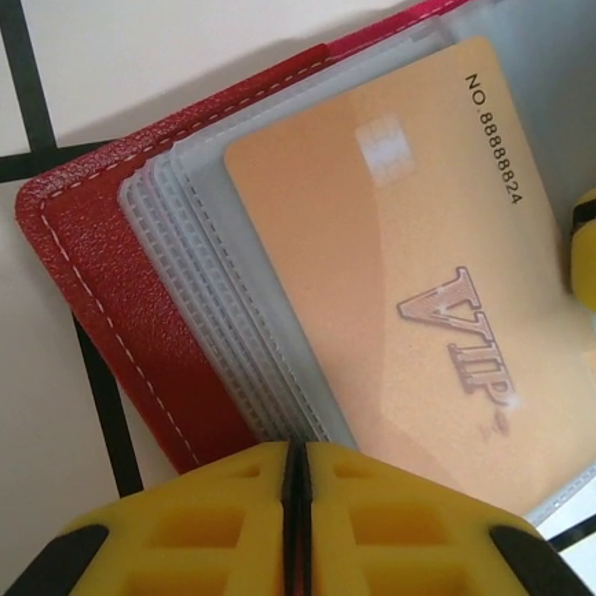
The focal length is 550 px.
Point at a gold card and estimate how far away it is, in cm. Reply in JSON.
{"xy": [394, 197], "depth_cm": 9.1}
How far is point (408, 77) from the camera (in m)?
0.093
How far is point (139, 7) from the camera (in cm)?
9.1
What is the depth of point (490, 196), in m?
0.099
